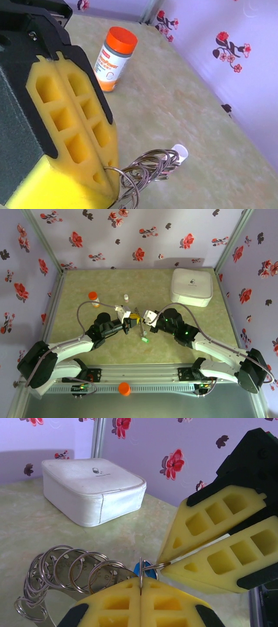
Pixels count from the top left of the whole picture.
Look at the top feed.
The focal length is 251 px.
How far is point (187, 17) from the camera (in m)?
0.716
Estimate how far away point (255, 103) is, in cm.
57.9
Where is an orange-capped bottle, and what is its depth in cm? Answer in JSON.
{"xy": [114, 59], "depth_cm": 41.8}
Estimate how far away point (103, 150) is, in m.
0.106
